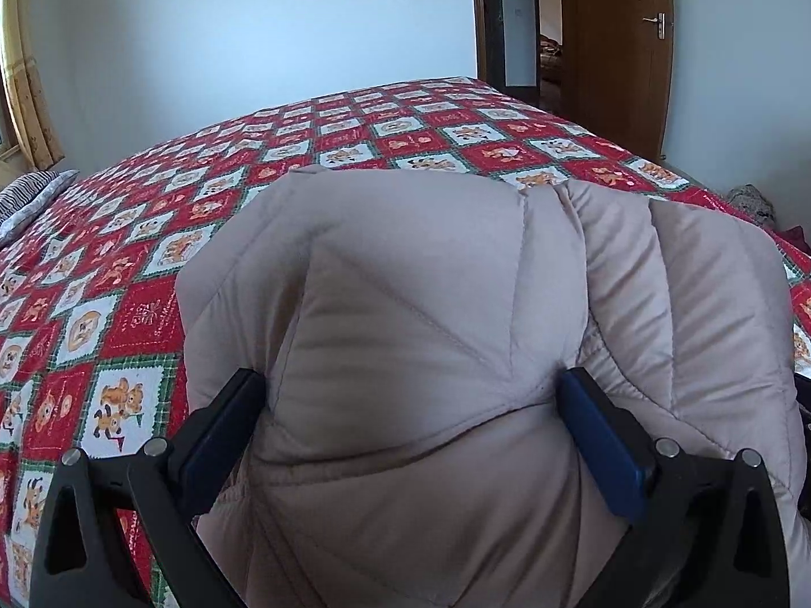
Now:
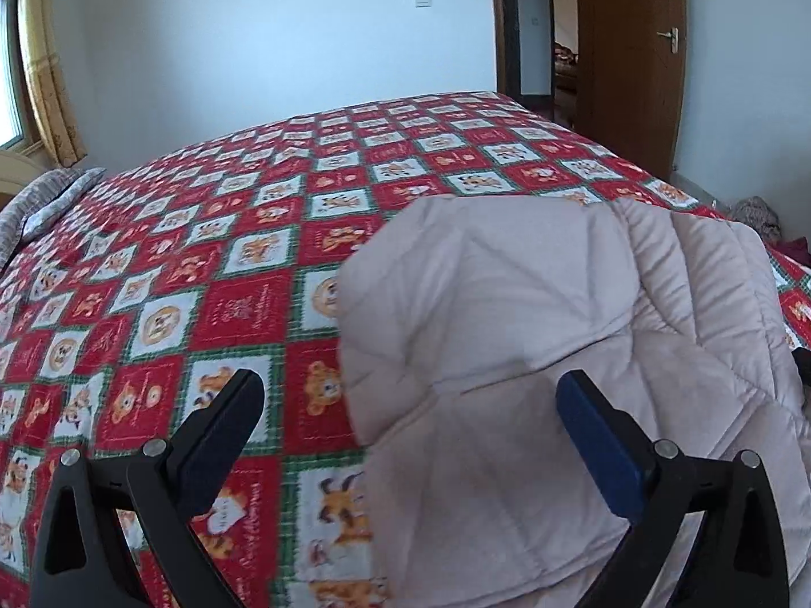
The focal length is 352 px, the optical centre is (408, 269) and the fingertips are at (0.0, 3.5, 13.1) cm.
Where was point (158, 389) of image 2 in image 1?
[70, 399]
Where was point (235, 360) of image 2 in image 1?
[133, 371]
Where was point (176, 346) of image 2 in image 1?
[89, 353]
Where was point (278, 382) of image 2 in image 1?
[165, 398]
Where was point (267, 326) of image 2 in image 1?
[167, 333]
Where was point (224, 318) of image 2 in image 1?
[133, 323]
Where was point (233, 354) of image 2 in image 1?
[132, 364]
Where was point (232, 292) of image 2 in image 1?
[145, 295]
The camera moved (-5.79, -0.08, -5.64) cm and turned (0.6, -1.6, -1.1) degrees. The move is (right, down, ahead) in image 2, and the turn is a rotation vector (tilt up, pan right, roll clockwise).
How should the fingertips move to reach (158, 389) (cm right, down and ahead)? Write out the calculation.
Match in image 1: (70, 399)
Lens distortion: too large to triangulate
Estimated depth ~ 22.8 cm
Right of the camera ~ -21.0 cm
Down from the camera ~ 10.1 cm
From the fingertips = (right, down, depth) - fingertips = (-21.0, 10.1, 22.8) - (0.0, 3.5, 13.1) = (-21.0, 6.6, 9.7) cm
Between the fingers? no
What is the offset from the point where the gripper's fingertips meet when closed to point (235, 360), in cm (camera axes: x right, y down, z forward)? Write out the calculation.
Match in image 1: (133, 371)
Lens distortion: too large to triangulate
Estimated depth ~ 25.2 cm
Right of the camera ~ -13.9 cm
Down from the camera ~ 7.3 cm
From the fingertips = (right, down, depth) - fingertips = (-13.9, 7.3, 25.2) - (0.0, 3.5, 13.1) = (-13.9, 3.8, 12.1) cm
Between the fingers? no
